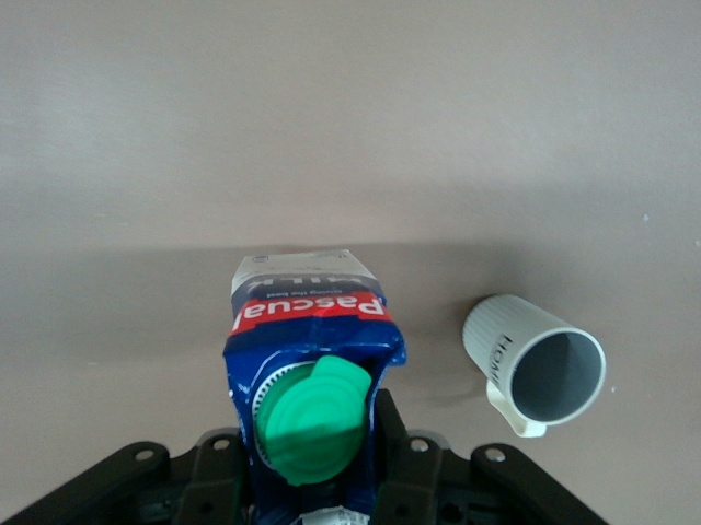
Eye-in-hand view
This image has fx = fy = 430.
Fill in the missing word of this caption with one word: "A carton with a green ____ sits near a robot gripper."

Cap

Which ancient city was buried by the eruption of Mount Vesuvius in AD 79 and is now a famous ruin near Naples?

Pompeii

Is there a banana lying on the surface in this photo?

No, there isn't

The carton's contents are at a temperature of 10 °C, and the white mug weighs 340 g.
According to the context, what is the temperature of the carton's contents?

10 °C

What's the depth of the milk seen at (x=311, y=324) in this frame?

~12.7 centimetres

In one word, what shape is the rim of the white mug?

Round

